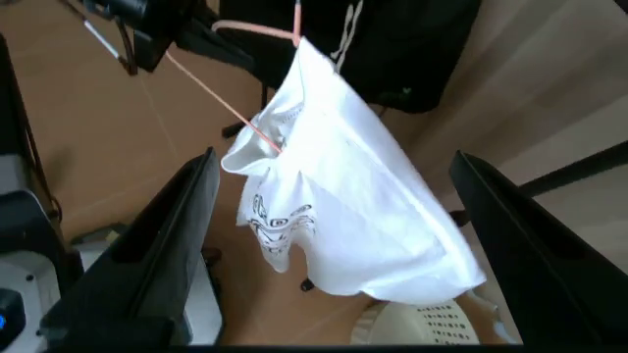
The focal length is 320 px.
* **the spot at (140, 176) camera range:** 122 centimetres
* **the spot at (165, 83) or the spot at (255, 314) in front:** the spot at (255, 314)
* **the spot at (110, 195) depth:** 118 centimetres
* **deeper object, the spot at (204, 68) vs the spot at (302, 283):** the spot at (204, 68)
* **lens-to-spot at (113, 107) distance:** 129 centimetres
